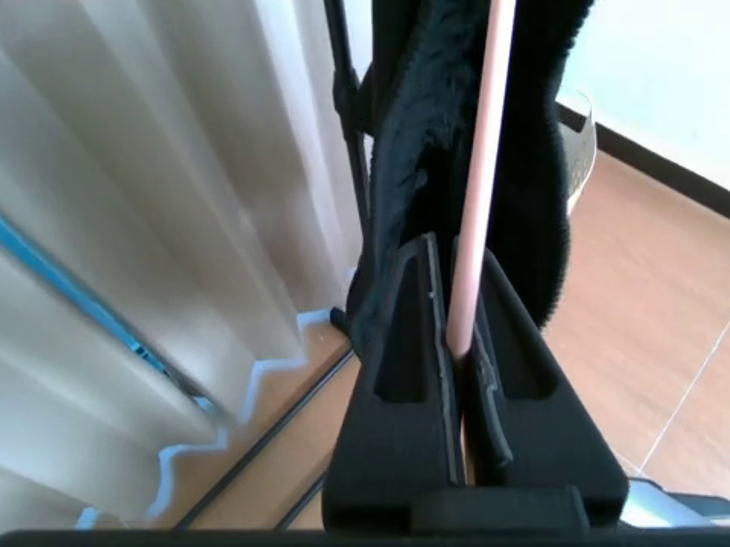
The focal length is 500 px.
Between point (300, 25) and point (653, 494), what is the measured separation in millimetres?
919

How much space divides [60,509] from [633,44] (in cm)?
182.5

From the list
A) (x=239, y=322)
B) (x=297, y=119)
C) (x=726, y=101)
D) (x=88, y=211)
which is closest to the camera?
(x=88, y=211)

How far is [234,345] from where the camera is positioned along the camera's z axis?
1.057 metres

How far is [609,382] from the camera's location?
1172 millimetres

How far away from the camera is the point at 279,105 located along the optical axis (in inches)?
30.94

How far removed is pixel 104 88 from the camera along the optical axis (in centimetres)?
59.5

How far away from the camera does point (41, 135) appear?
58.3 cm

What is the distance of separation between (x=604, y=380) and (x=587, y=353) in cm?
8.0

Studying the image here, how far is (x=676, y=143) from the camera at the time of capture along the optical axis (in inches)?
56.92

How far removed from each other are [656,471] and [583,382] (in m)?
0.246

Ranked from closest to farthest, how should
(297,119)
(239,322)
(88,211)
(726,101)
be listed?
(88,211) → (297,119) → (239,322) → (726,101)

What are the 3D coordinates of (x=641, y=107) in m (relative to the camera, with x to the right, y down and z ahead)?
(0.866, -0.523, 1.476)

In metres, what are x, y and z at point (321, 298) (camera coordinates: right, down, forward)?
(-0.101, 0.060, 1.203)

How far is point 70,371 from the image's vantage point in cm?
79.4

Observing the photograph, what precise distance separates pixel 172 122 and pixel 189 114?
0.080 feet

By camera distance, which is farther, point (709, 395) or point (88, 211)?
point (709, 395)

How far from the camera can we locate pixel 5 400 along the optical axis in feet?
2.425

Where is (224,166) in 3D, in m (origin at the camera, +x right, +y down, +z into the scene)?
(-0.212, -0.164, 0.776)

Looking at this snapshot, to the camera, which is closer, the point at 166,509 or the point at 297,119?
the point at 297,119

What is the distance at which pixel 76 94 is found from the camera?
580mm

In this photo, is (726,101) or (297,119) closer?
(297,119)

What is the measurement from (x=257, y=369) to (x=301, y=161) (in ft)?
1.744
